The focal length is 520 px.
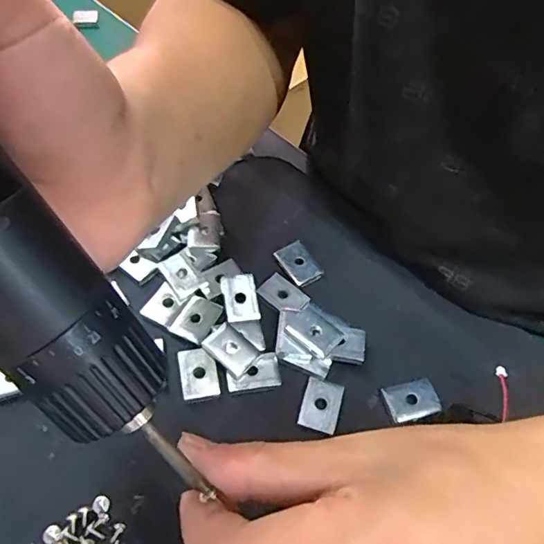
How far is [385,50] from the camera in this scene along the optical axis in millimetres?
227

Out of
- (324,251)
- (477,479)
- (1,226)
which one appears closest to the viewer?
(1,226)

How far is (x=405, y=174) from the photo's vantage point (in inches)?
10.77

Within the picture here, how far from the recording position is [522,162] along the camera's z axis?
9.13 inches

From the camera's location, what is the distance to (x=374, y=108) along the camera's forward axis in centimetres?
25.5

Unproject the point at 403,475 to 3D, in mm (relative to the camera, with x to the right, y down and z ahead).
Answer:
(36, 55, 141)

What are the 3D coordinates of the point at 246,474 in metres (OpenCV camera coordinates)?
(-0.008, 0.063, 0.162)

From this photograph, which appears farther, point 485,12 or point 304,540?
point 485,12

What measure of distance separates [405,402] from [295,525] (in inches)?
6.29

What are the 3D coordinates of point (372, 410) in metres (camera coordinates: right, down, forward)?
(0.054, 0.074, 0.278)

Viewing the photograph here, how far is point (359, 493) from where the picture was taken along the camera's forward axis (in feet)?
0.44

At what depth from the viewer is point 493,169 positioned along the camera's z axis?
0.24 metres

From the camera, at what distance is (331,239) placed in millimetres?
342

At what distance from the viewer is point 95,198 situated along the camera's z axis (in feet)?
0.48

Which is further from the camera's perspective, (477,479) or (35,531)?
(35,531)

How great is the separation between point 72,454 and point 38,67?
0.643 ft

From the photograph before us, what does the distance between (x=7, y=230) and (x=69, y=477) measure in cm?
17.6

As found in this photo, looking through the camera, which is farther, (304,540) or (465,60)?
(465,60)

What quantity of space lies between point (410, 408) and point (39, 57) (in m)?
0.23

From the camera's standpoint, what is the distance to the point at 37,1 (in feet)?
0.39

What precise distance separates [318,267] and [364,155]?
0.07m

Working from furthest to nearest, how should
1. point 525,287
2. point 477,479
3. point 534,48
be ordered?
point 525,287
point 534,48
point 477,479

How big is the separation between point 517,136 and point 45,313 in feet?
0.66
